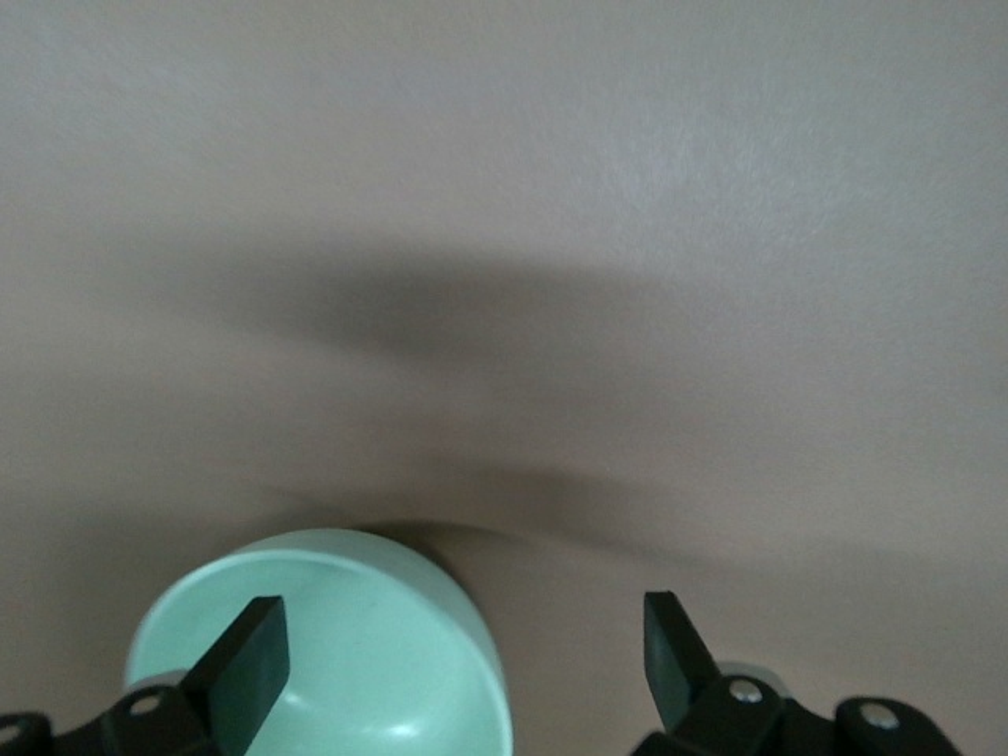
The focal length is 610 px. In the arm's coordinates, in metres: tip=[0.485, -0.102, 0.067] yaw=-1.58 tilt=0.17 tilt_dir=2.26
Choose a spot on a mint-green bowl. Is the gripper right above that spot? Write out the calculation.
Mint-green bowl: at (397, 676)
Going straight down, the gripper lands at: (501, 496)
Error right in the image ≈ -0.043 m
Error up in the image ≈ -0.078 m
Image right, in the arm's axes = (cos(yaw), sin(yaw)) = (cos(-1.58), sin(-1.58)) = (-0.009, -1.000)
Image up, in the arm's axes = (-sin(yaw), cos(yaw)) = (1.000, -0.009)
Move = error right * image right + error up * image up = -0.043 * (-0.009, -1.000) + (-0.078) * (1.000, -0.009) = (-0.078, 0.044) m
Target = tip + move = (0.485, -0.102) + (-0.078, 0.044) = (0.407, -0.058) m
Distance to move = sqrt((-0.078)^2 + 0.044^2) = 0.090 m
Lined up (within 0.02 m)? 0.090 >= 0.02, so no
